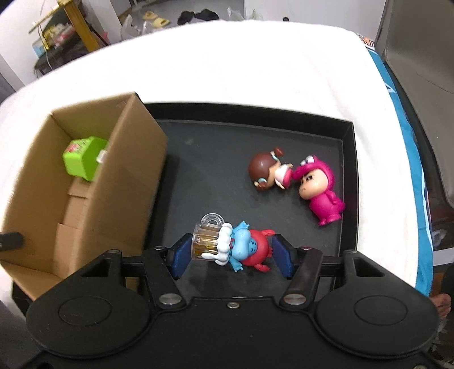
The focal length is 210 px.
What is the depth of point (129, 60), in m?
0.38
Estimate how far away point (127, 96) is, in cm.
16.5
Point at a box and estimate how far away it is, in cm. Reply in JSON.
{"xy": [68, 219], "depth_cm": 21.7}
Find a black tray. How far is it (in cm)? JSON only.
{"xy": [213, 140], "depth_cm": 24.4}
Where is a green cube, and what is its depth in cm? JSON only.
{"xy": [81, 154], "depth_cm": 19.0}
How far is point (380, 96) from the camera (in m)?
0.24
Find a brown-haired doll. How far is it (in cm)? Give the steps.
Pixel: (265, 169)
Edges: (251, 178), (291, 164)
Apparent span = √((291 - 251)² + (178 - 164)²) = 42 px
Physical span ≈ 4.1 cm
Depth = focal length · physical span / apparent span = 210 · 4.1 / 42 = 20.5 cm
